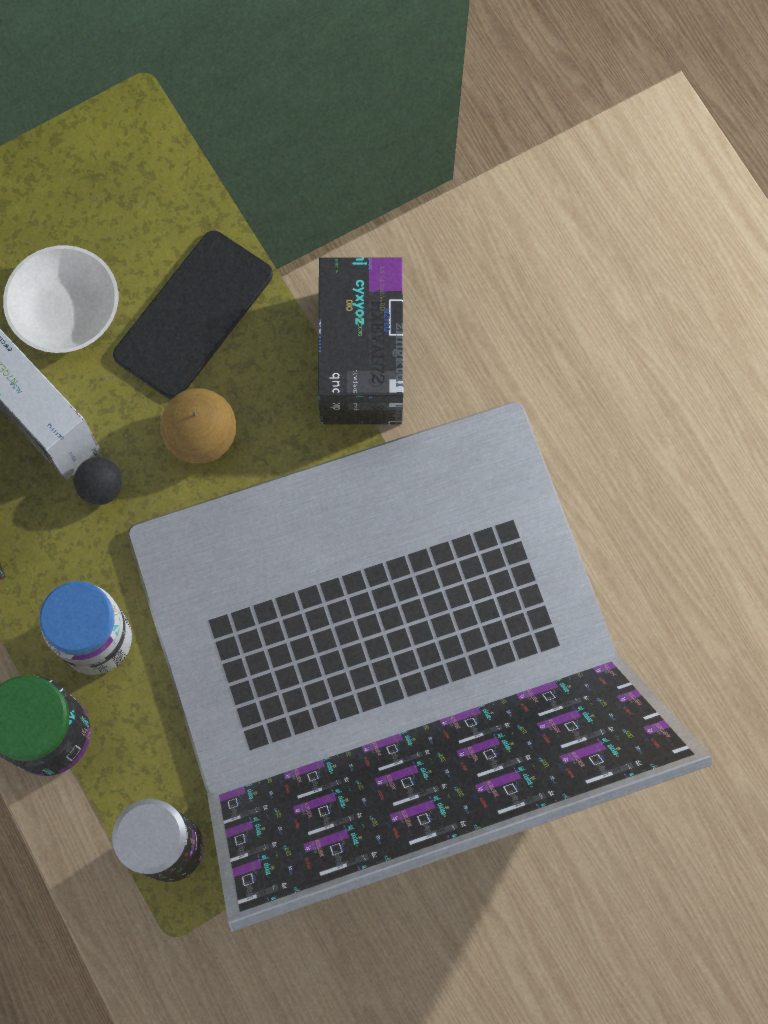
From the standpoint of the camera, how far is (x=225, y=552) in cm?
138.6

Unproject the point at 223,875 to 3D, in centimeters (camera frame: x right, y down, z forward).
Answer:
(-11.4, 25.8, 119.7)

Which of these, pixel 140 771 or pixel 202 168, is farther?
pixel 202 168

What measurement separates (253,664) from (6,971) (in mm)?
985

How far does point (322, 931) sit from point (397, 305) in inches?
19.78

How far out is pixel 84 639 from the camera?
1.283 m

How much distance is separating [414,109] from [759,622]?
1023 millimetres

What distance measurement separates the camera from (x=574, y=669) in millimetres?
1362

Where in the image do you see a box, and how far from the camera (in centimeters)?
(360,340), 136.7 centimeters

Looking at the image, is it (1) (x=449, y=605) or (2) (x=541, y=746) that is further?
(1) (x=449, y=605)

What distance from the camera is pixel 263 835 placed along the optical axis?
1238mm

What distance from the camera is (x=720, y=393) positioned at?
56.54 inches

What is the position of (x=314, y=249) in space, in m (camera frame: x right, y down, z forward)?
(-0.099, -0.373, 2.401)

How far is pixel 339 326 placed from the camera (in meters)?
1.370

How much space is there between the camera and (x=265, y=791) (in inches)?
51.50

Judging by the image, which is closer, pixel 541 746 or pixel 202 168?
pixel 541 746

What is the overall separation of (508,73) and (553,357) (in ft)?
3.779

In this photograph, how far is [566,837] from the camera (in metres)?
1.340

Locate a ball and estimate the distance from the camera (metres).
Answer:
[98, 481], 1.373 metres
